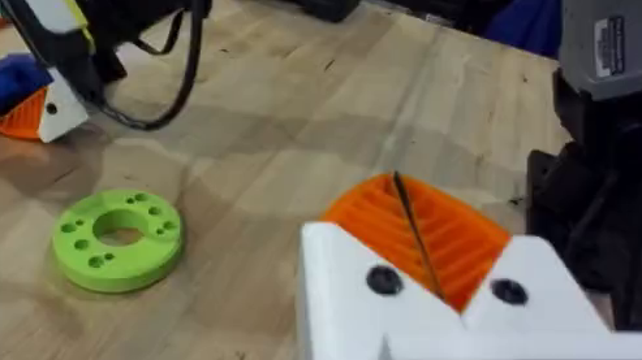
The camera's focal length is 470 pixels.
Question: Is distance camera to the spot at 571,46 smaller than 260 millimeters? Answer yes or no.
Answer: no

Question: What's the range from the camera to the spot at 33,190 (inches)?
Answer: approx. 15.4 inches

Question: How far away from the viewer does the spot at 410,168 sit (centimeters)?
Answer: approx. 54.5 centimeters

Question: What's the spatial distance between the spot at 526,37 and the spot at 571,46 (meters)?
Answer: approx. 1.236 meters

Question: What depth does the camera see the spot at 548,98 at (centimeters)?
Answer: approx. 79.2 centimeters

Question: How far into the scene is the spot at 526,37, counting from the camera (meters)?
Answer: approx. 1.527 meters

